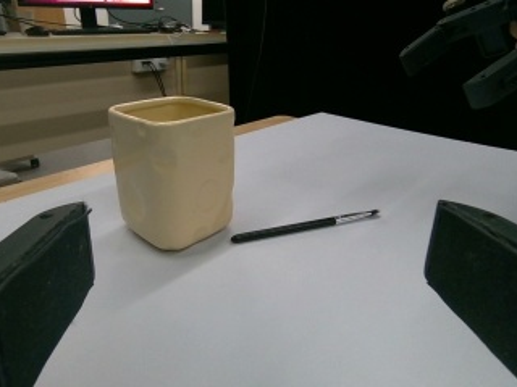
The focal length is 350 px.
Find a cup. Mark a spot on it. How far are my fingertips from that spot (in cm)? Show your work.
Where the fingertips would meet: at (250, 216), depth ≈ 11.4 cm
Cup: at (173, 183), depth ≈ 25.5 cm
Forward = object depth - fingertip depth = 25.5 - 11.4 = 14.1 cm
Right of the fingertips ≈ -4.4 cm
Down from the fingertips ≈ -1.5 cm
Distance = sqrt(forward^2 + right^2 + down^2) = sqrt(14.1^2 + (-4.4)^2 + (-1.5)^2) = 14.8 cm
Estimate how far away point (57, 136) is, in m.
1.433
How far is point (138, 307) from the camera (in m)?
0.234
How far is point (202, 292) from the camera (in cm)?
24.7
